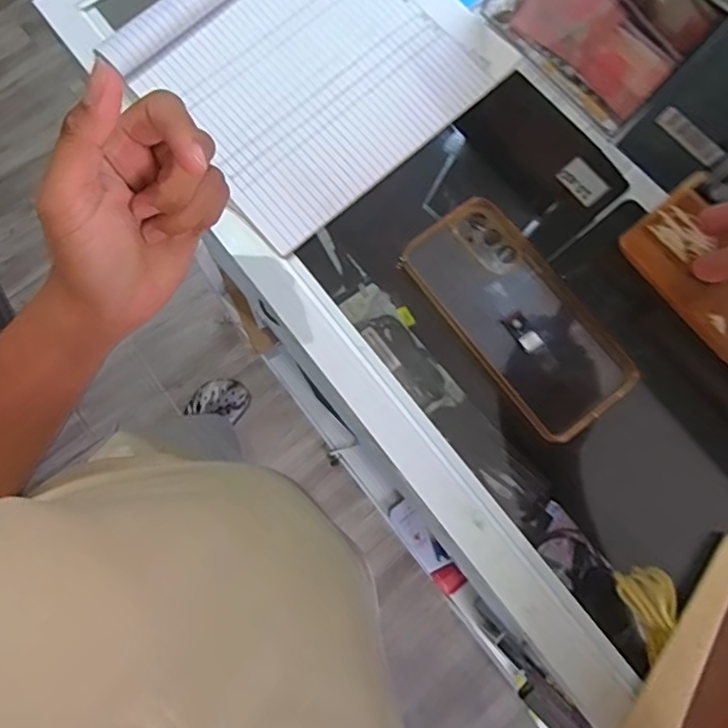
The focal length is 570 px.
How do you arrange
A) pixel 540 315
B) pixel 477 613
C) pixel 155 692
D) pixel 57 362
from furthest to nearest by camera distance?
1. pixel 477 613
2. pixel 540 315
3. pixel 57 362
4. pixel 155 692

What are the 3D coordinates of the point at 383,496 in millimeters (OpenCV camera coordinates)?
(34, 245, 1111)

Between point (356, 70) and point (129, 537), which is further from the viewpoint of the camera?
point (356, 70)

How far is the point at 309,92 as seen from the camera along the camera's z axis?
414mm

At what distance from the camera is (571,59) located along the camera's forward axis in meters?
0.408

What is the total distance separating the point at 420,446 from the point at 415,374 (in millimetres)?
236

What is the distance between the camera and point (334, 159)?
1.341ft

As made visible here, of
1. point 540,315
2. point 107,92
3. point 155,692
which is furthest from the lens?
point 540,315

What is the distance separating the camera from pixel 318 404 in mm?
1125

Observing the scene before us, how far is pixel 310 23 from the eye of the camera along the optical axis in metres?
0.420

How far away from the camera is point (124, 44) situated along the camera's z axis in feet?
1.276

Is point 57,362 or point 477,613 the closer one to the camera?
point 57,362

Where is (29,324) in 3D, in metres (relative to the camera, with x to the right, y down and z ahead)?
(-0.181, -0.021, 0.293)

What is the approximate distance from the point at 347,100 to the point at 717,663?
0.398 m

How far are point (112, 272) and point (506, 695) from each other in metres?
1.404

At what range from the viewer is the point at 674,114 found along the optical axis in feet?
1.219

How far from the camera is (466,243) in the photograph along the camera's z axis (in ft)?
1.351

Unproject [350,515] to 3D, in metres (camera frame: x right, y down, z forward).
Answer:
(-0.036, 0.351, 1.385)

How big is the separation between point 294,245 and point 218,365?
1065 mm

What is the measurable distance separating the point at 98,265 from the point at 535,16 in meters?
0.362

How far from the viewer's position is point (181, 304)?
1.403 metres

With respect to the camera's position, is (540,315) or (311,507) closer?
(311,507)

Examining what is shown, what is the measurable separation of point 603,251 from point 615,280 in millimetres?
29
